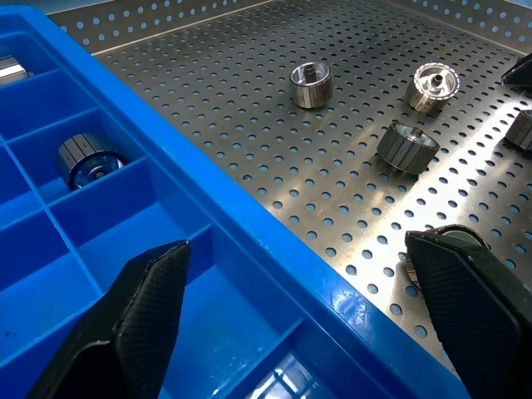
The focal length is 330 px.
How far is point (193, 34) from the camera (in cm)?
36.6
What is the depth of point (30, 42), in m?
0.230
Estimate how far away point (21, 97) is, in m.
0.203
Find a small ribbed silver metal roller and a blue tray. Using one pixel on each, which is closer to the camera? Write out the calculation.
Small ribbed silver metal roller: pixel (311, 79), depth ≈ 27.9 cm
Blue tray: pixel (274, 324), depth ≈ 15.4 cm
Depths: 15.4 < 27.9
Closer to the camera: blue tray
